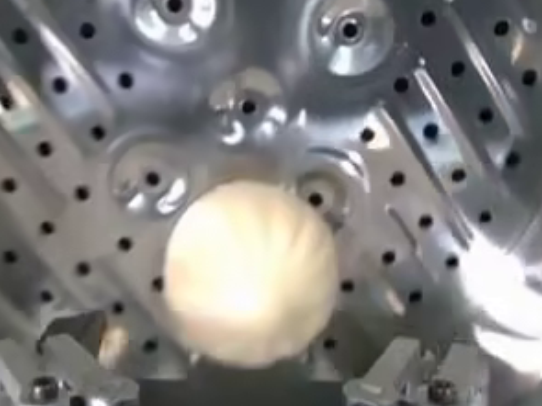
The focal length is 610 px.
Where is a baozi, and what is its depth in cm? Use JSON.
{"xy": [248, 272], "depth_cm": 23.3}
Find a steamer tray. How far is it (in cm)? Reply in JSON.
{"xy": [427, 116], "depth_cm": 25.9}
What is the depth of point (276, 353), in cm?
24.8
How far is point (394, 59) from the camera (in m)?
0.252
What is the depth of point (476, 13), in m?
0.247
